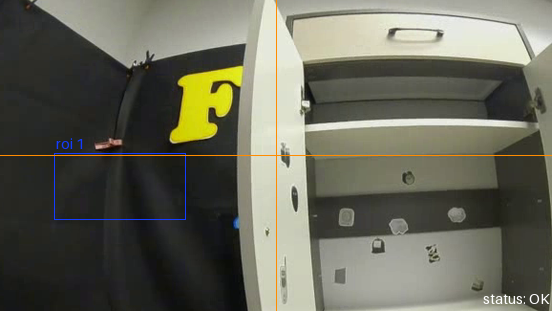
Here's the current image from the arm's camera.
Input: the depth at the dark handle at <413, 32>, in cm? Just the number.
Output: 55.1
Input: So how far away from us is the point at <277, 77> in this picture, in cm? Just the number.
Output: 39.6
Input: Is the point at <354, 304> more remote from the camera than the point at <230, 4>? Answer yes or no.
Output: no
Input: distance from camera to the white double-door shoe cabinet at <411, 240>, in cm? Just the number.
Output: 68.8
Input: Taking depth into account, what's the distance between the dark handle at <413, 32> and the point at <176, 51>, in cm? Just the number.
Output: 99.1
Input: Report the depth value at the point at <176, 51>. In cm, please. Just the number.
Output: 121.8
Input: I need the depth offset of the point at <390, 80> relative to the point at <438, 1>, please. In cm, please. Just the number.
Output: -38.1
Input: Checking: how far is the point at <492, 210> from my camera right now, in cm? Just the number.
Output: 63.5
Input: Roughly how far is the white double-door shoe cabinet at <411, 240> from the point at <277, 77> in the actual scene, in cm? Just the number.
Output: 57.6
